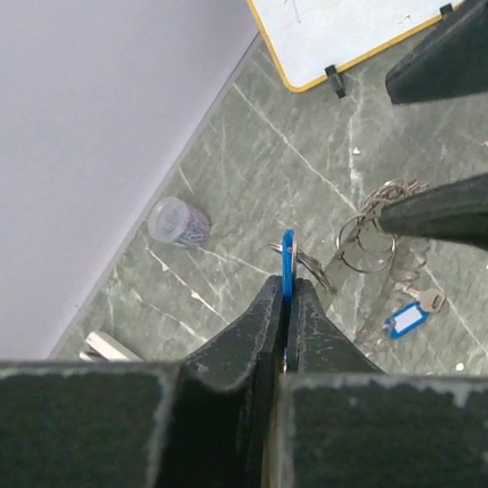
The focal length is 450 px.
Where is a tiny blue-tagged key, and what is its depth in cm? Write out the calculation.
Pixel: (409, 316)
Edge pixels: (387, 331), (421, 310)
Span in the image = √((421 - 387)² + (331 - 310)²) = 40 px
Physical span ≈ 4.0 cm
Depth = focal length × physical span / span in the image = 450 × 4.0 / 40 = 45.0 cm
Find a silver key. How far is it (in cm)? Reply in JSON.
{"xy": [432, 299], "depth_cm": 43.9}
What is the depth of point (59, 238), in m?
0.620
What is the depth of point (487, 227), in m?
0.129
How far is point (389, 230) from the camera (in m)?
0.144
